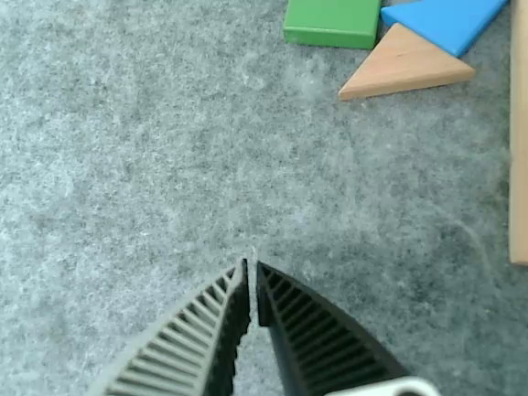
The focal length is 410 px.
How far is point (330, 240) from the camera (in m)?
0.09
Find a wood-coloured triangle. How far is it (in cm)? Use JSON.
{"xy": [402, 73], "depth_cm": 9.4}
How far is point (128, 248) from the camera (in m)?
0.10
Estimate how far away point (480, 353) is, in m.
0.09
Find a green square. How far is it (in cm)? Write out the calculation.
Pixel: (333, 19)
Edges: (284, 25), (378, 25)
Size in the image = 378 - 284 = 94 px
Physical size ≈ 2.2 cm
Distance from the camera = focal length * physical size / size in the image = 410 * 2.2 / 94 = 9.6 cm
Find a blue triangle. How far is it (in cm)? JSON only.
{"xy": [444, 23], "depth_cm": 9.4}
